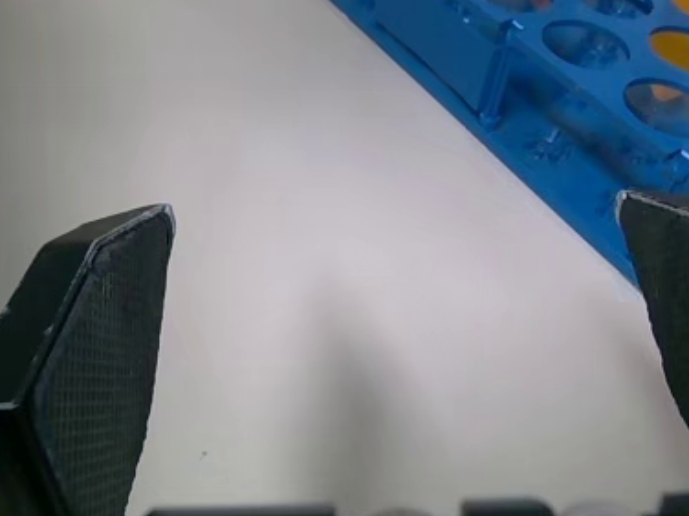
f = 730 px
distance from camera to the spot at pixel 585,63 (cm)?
23.3 centimeters
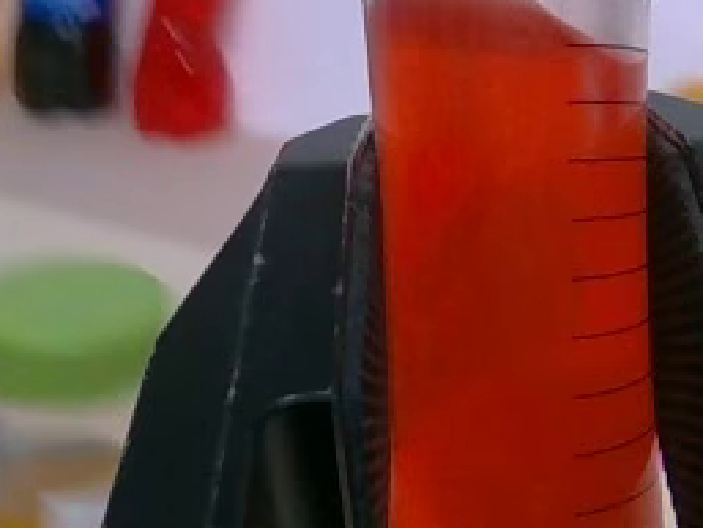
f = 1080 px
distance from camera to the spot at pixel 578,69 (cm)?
8.4 centimeters
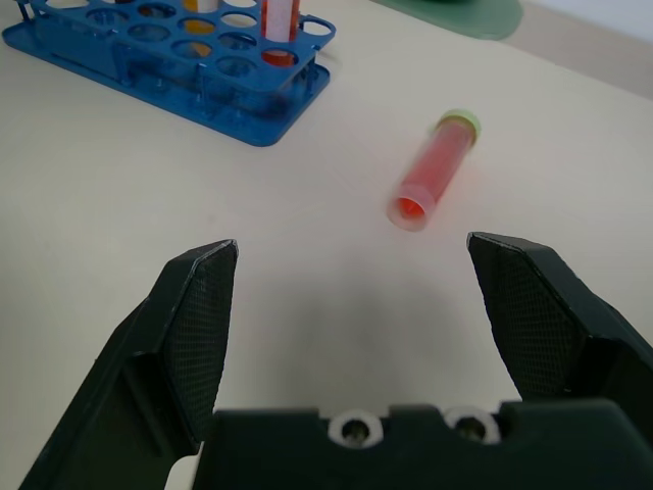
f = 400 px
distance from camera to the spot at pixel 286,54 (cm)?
28.9 centimeters
